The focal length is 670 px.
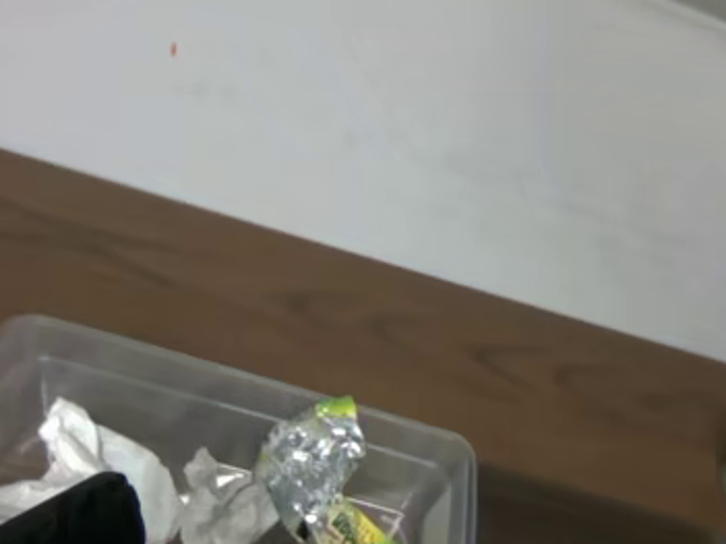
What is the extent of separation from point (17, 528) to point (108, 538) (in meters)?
0.02

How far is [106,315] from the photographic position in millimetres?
612

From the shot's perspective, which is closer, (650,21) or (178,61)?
(650,21)

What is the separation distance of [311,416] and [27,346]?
0.621 feet

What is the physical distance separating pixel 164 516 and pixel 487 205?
42.8cm

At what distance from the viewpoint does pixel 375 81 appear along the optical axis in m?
0.64

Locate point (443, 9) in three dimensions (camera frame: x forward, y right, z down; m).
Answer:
(0.595, 0.073, -0.235)

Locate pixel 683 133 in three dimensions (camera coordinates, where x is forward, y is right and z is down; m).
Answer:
(0.626, 0.316, -0.137)

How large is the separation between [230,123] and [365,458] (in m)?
0.37

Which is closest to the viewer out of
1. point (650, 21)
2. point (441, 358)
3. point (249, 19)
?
point (650, 21)

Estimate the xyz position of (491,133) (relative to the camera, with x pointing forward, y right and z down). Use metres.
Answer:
(0.657, 0.128, -0.138)

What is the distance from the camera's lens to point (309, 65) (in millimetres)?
643

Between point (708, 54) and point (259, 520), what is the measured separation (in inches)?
21.47

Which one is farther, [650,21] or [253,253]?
[253,253]

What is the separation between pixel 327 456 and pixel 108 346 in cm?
16.2

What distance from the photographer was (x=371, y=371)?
63.7 centimetres

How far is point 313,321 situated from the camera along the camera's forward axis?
669 mm

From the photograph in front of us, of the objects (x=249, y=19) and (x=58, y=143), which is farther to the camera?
(x=58, y=143)

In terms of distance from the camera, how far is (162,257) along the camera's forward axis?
68.6cm

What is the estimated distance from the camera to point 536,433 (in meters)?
0.63

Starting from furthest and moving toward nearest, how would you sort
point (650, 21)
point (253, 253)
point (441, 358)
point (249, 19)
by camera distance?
point (253, 253)
point (441, 358)
point (249, 19)
point (650, 21)

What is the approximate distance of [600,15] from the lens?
1.890 ft

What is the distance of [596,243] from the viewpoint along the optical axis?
71.4 cm
